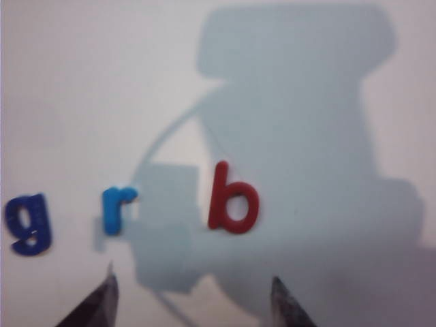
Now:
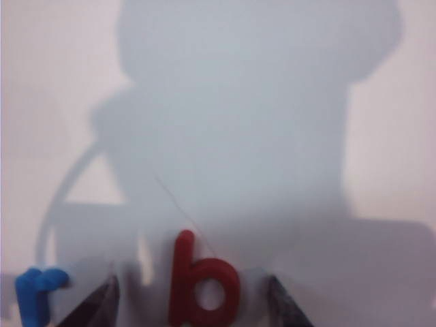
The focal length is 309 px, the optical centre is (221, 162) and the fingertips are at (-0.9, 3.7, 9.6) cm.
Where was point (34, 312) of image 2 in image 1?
[113, 215]
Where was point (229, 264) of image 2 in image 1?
[252, 186]
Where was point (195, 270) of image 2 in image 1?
[228, 188]
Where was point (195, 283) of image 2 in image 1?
[228, 198]
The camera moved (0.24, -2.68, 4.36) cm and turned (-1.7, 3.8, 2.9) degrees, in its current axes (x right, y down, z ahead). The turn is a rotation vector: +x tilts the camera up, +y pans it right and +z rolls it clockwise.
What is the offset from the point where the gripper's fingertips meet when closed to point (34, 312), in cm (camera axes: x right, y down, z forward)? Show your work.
In image 1: (113, 215)
Lens distortion: small
Without the rotation = (113, 215) rotated by (1.7, -3.8, -2.9) degrees = (93, 213)
Parallax in y = 213 - 312 = -99 px
Pixels from centre = 213 - 162 = 51 px
Depth = (focal length * move down - pixels from centre * move ahead) / parallax = (309 * (-2.68) - 51 * 4.36) / (-99) = (-828.12 - 222.36) / (-99) = -1050.48 / (-99) = 10.6 cm
Right of the camera = (x - centre x) * depth / focal length = (34 - 221) * 10.6 / 309 = -6.4 cm
Down from the camera = (y - centre y) * depth / focal length = (312 - 162) * 10.6 / 309 = 5.1 cm
Offset = (right, down, depth) - fingertips = (-6.4, 5.1, 10.6) - (-0.9, 3.7, 9.6) = (-5.5, 1.4, 1.0) cm
Is that point where the fingertips would close? no
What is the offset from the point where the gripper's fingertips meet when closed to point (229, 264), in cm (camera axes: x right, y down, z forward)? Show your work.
In image 1: (252, 186)
Lens distortion: small
Without the rotation = (252, 186) rotated by (1.7, -3.8, -2.9) degrees = (232, 176)
Parallax in y = 176 - 264 = -88 px
Pixels from centre = 176 - 162 = 14 px
Depth = (focal length * move down - pixels from centre * move ahead) / parallax = (309 * (-2.68) - 14 * 4.36) / (-88) = (-828.12 - 61.04) / (-88) = -889.16 / (-88) = 10.1 cm
Right of the camera = (x - centre x) * depth / focal length = (229 - 221) * 10.1 / 309 = 0.3 cm
Down from the camera = (y - centre y) * depth / focal length = (264 - 162) * 10.1 / 309 = 3.3 cm
Offset = (right, down, depth) - fingertips = (0.3, 3.3, 10.1) - (-0.9, 3.7, 9.6) = (1.2, -0.4, 0.5) cm
Is that point where the fingertips would close? maybe
